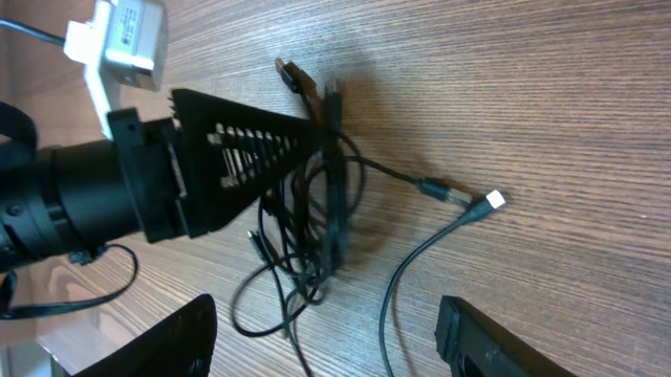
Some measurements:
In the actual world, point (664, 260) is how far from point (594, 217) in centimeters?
3.1
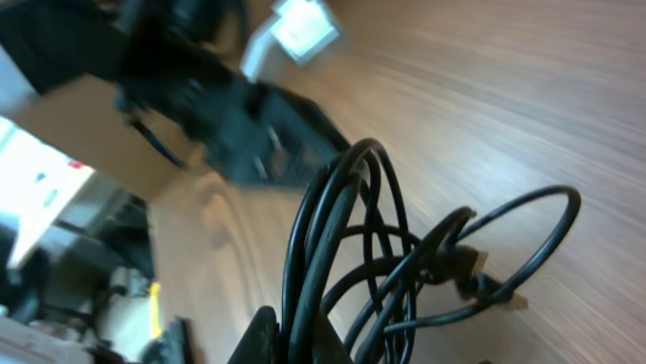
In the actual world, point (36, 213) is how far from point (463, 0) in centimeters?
233.1
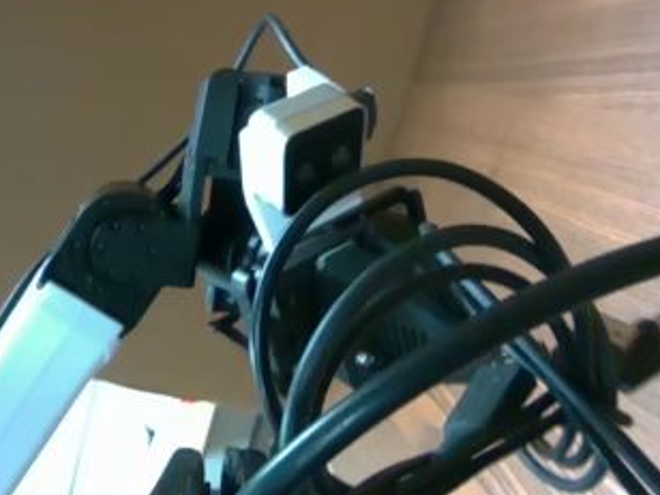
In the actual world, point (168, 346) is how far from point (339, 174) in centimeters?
71.1
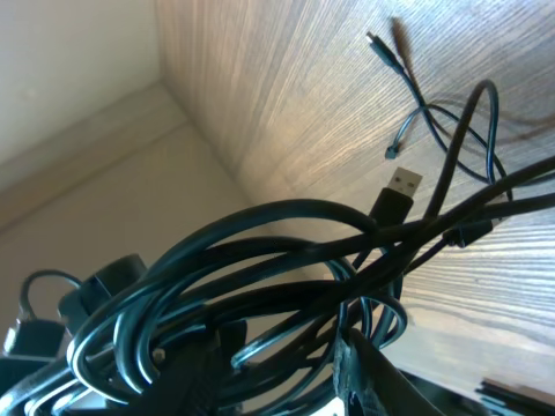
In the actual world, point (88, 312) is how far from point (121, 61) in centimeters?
56.1
